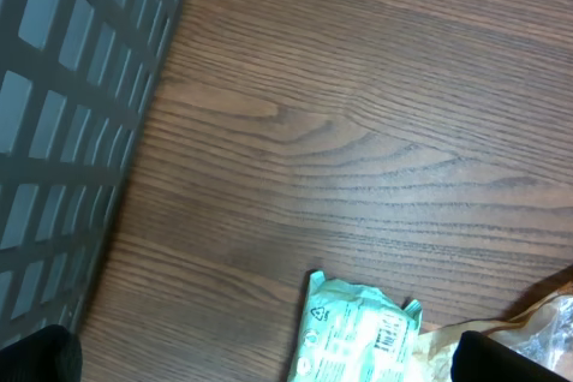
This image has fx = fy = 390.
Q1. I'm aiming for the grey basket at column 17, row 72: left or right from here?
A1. Going by the photo, left.

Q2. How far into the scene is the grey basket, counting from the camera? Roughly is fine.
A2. The camera is 121 mm from the grey basket.

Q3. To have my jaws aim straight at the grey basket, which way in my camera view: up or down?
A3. Should be up.

